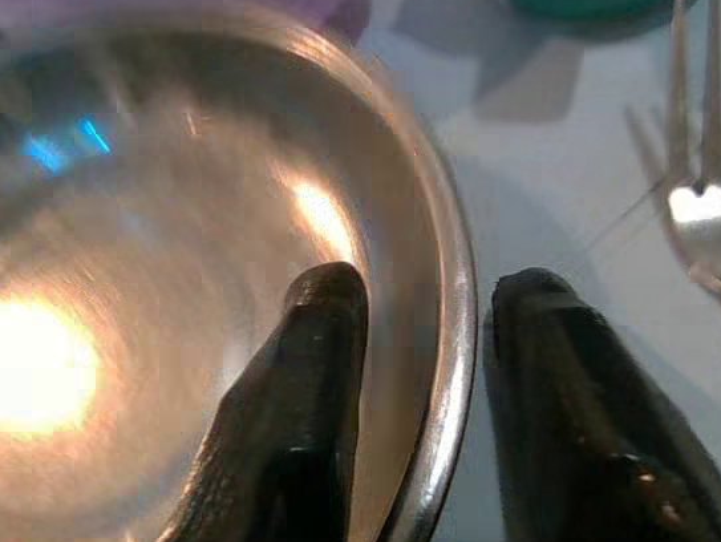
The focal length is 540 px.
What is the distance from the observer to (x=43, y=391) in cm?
12.8

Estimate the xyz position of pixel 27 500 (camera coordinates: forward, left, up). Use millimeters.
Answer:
(117, 70, -48)

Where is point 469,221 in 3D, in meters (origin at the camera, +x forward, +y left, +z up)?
(0.120, -0.025, 0.011)

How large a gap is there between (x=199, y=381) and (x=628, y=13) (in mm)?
145

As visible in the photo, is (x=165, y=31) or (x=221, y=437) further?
(x=165, y=31)

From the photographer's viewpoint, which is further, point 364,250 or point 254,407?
point 364,250

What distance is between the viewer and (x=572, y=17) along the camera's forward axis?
0.476 ft

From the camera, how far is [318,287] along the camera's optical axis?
0.282ft

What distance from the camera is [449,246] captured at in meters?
0.09

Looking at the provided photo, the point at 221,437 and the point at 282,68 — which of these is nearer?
the point at 221,437

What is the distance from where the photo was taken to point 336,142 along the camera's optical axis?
0.12m

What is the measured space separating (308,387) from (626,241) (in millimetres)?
78

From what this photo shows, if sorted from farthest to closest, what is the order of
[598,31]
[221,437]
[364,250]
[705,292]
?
[598,31]
[364,250]
[705,292]
[221,437]

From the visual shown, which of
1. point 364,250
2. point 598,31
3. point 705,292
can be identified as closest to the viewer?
point 705,292

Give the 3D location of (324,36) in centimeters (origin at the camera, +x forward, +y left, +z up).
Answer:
(11.8, 0.8, 5.2)

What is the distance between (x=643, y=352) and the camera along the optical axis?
0.321 ft

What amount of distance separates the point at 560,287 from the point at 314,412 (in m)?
0.05

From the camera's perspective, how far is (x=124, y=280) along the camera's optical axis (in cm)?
13.8

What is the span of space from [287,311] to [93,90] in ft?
0.34

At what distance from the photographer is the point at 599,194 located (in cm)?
11.8

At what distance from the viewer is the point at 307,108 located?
0.413ft

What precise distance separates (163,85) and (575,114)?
0.353 feet
